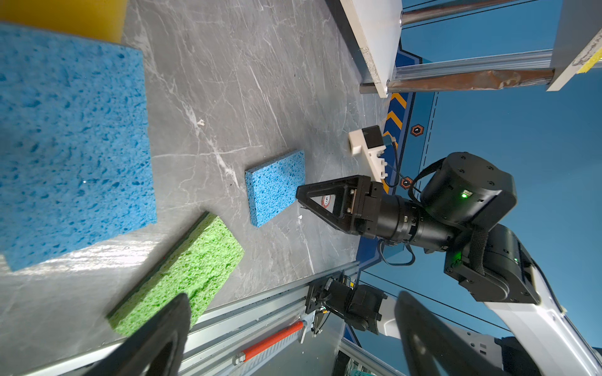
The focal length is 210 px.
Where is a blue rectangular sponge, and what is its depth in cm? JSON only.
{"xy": [78, 193], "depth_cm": 12.7}
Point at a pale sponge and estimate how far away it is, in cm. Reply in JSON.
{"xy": [195, 269], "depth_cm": 21.4}
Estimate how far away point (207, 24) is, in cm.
20.1
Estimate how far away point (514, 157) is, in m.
0.654
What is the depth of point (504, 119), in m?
0.683
